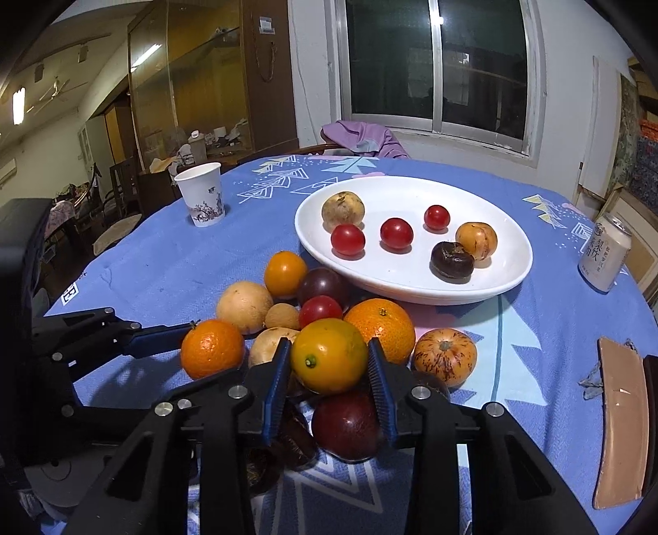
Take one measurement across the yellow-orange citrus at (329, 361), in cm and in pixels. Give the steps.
Physical size ≈ 3.6 cm
Edge pixels: (329, 317), (329, 394)
Apparent size = 394 − 317 = 77 px
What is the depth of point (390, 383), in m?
0.08
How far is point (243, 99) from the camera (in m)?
0.92
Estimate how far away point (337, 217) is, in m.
0.26
